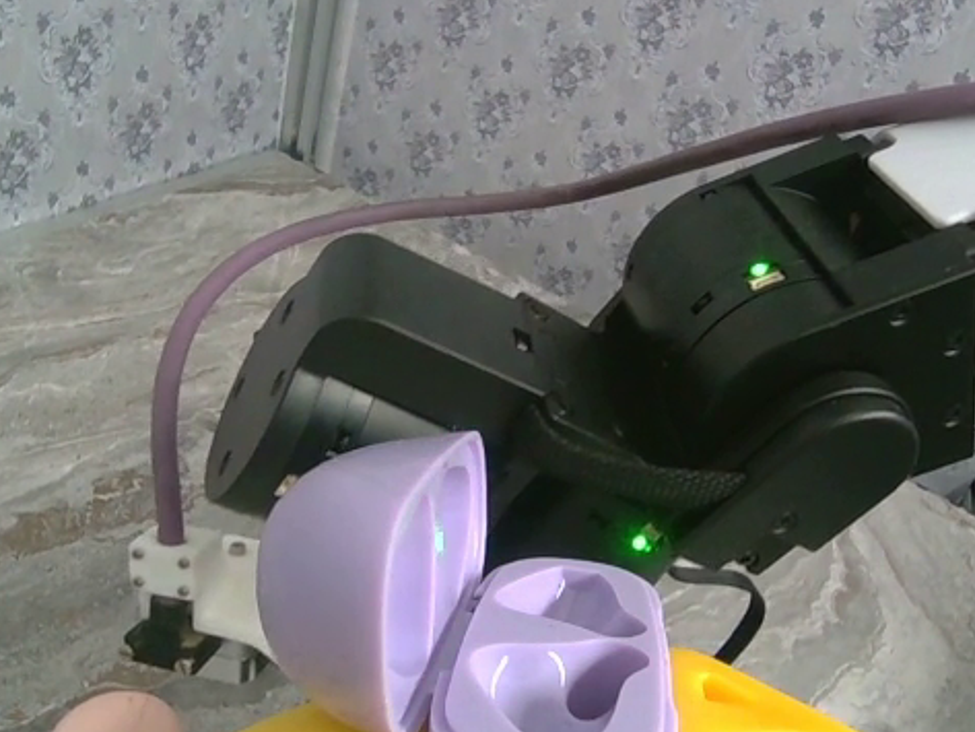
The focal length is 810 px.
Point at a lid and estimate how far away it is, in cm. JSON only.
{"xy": [374, 543], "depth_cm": 6.3}
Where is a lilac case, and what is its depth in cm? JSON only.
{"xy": [532, 664], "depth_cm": 7.2}
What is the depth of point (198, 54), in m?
0.672
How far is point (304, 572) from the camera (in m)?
0.064
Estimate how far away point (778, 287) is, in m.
0.172
